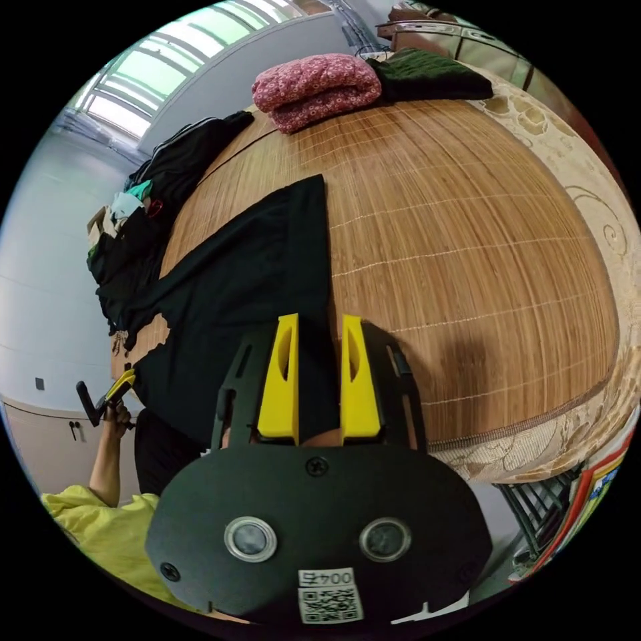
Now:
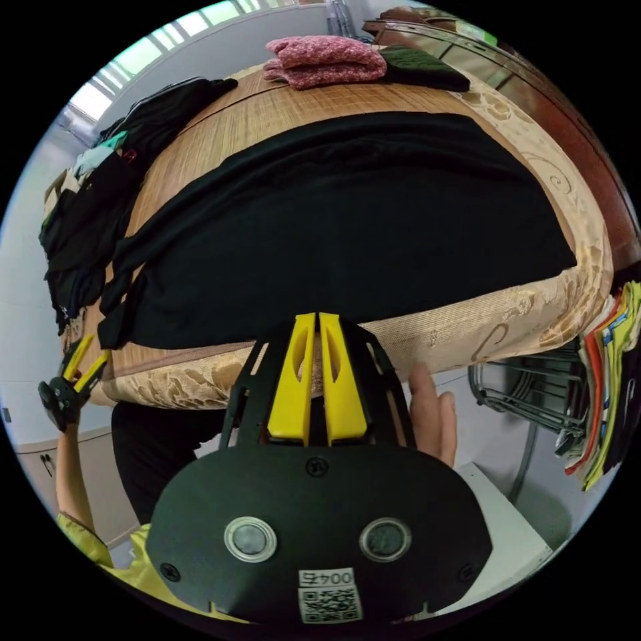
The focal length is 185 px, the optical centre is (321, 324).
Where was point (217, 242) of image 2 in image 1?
[196, 340]
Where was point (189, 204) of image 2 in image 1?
[186, 290]
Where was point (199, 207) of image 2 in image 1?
[191, 297]
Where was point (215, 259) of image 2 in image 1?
[195, 355]
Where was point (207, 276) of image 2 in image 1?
[191, 365]
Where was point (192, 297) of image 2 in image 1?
[185, 375]
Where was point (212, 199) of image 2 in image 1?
[197, 294]
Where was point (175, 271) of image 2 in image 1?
[177, 349]
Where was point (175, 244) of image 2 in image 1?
[178, 325]
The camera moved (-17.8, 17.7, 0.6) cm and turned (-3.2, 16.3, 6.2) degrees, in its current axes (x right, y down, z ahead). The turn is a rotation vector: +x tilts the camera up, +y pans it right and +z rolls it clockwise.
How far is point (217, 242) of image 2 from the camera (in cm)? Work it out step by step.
Same point in image 1: (196, 340)
Lens distortion: too large to triangulate
Depth ≈ 24.3 cm
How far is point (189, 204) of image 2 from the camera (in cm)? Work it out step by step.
Same point in image 1: (186, 290)
Lens distortion: too large to triangulate
Depth ≈ 26.5 cm
